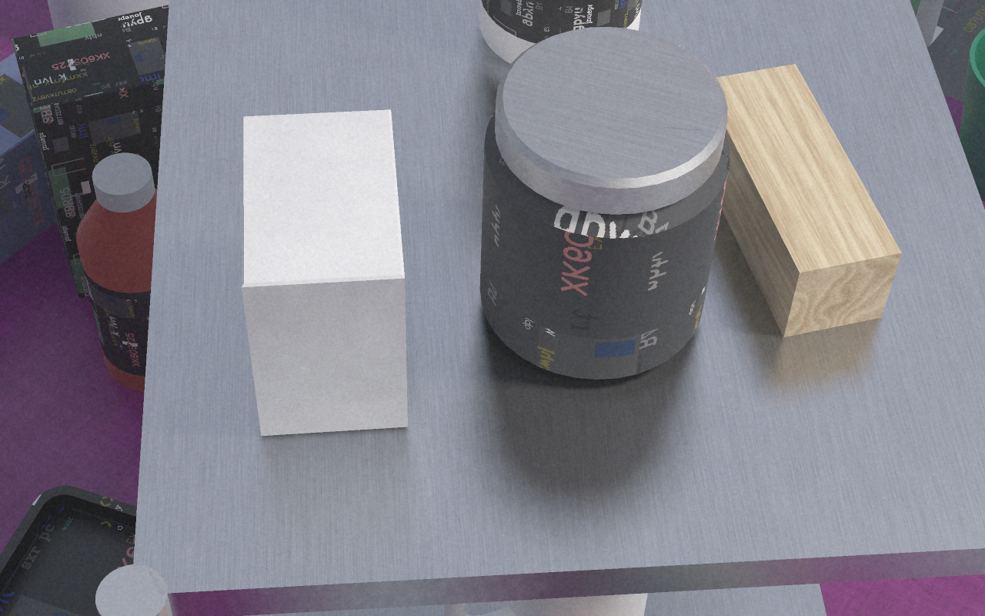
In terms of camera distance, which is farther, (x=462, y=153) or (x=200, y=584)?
(x=462, y=153)

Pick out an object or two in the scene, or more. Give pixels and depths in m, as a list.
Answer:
- jar [602,201]: 0.500 m

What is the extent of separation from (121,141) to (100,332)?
0.11 meters

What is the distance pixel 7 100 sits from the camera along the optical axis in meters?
1.01

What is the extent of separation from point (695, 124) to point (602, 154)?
31mm

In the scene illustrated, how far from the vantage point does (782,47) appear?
675 mm

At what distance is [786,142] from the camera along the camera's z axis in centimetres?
59.3

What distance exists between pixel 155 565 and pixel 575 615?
0.32 metres

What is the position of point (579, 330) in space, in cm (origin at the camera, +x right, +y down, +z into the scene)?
(2.7, 0.7, 54.1)

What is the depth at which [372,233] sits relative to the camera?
506 mm

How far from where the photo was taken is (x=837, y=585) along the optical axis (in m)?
0.90

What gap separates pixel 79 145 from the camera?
0.92 meters

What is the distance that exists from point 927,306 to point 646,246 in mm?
132

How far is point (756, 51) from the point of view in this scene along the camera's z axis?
0.67 metres

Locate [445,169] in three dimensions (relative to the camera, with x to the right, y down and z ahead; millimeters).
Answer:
(-17, -51, 627)

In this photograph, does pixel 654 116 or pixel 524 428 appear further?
pixel 524 428

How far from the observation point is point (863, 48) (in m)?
0.68

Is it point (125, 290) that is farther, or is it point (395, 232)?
point (125, 290)
